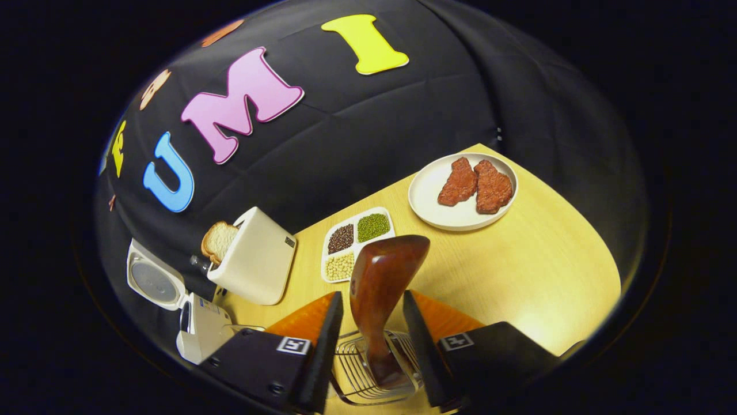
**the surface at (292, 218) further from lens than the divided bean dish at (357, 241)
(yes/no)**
Yes.

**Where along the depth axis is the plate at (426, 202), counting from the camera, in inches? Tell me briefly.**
The plate at (426, 202) lies at roughly 12.5 in from the camera.

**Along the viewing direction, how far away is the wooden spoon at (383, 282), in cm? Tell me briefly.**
The wooden spoon at (383, 282) appears at a camera distance of 7.4 cm.

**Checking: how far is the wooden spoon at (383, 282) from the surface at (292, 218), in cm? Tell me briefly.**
The 3D distance between the wooden spoon at (383, 282) and the surface at (292, 218) comes to 56.6 cm.

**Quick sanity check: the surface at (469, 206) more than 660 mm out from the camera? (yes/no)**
No.

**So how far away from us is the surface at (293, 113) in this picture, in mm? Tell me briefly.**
The z-distance from the camera to the surface at (293, 113) is 384 mm.

